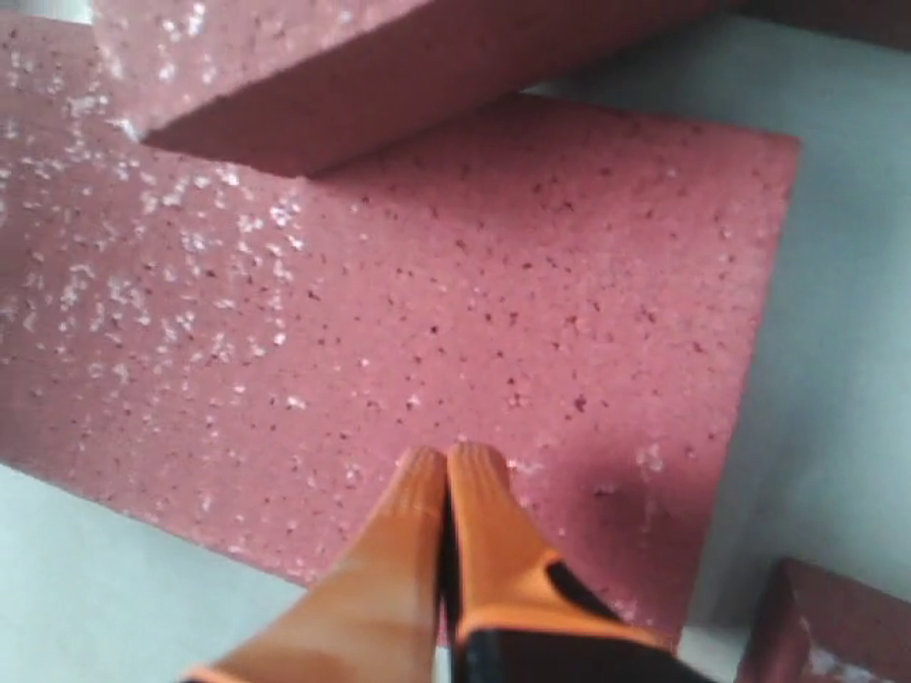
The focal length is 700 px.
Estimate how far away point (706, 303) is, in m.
0.14
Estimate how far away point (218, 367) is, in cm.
17.0
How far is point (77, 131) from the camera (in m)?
0.18
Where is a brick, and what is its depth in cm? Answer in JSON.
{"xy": [533, 281], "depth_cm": 14.6}
